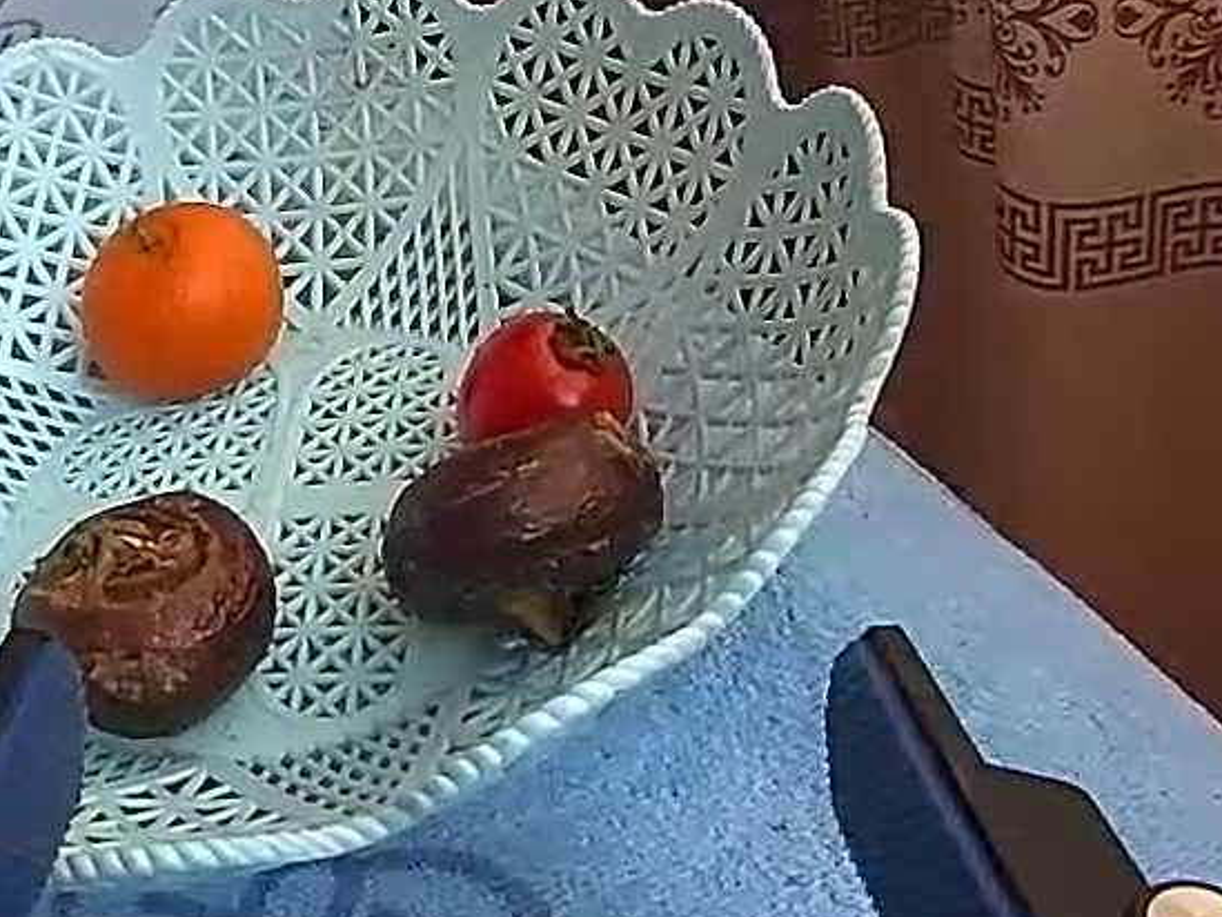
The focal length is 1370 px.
Give your best guess for how wide the tangerine @ (181, 299) is. In metres, please.

~0.039 m

Give me the range from the camera to the tangerine @ (181, 299). In metres, please.

~0.248 m

